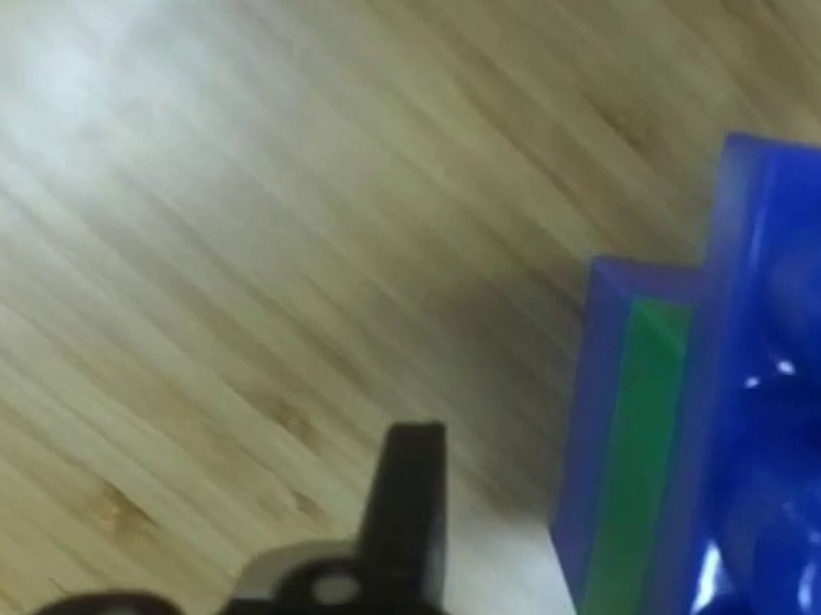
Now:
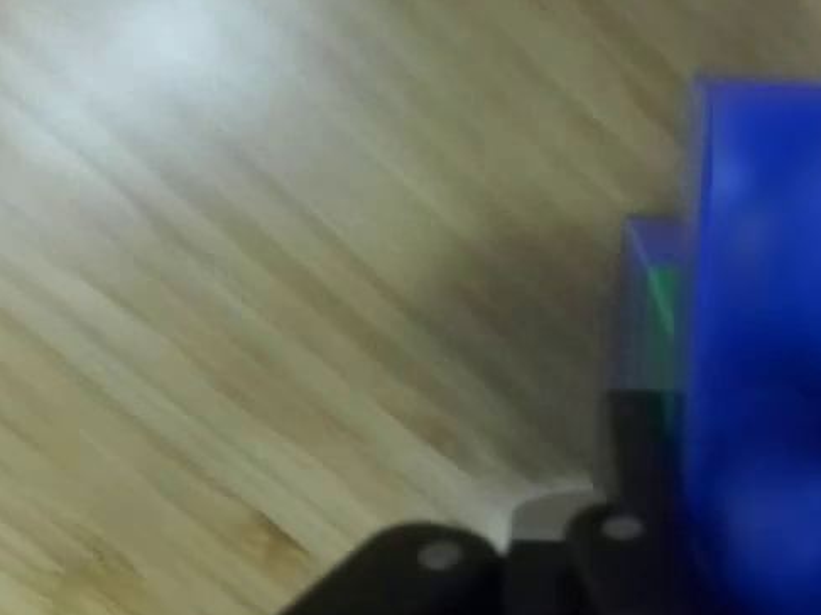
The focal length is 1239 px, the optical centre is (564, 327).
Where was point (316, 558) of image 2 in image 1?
[165, 532]
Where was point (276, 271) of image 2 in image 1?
[127, 254]
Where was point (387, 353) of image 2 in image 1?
[234, 334]
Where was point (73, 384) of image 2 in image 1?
out of view
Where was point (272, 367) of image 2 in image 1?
[124, 346]
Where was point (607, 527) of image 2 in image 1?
on the gripper
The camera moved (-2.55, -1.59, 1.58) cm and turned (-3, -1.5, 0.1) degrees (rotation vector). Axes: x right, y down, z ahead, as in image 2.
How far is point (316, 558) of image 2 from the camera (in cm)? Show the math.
In image 1: (165, 532)
Lens distortion: small
Without the rotation = (165, 532) rotated by (3, 1.5, -0.1) degrees = (204, 465)
Shift in x = 204 - 316 = -112 px
Pixels from centre = 204 - 564 = -360 px
Depth = (focal length * move right - pixels from centre * move ahead) / shift = (1239 * (-2.55) - (-360) * 1.58) / (-112) = (-3159.45 - (-568.8)) / (-112) = -2590.65 / (-112) = 23.1 cm
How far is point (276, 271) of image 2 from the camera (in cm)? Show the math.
In image 1: (127, 254)
Lens distortion: small
Without the rotation = (127, 254) rotated by (3, 1.5, -0.1) degrees = (161, 190)
Shift in x = 161 - 276 = -115 px
Pixels from centre = 161 - 564 = -403 px
Depth = (focal length * move right - pixels from centre * move ahead) / shift = (1239 * (-2.55) - (-403) * 1.58) / (-115) = (-3159.45 - (-636.74)) / (-115) = -2522.71 / (-115) = 21.9 cm
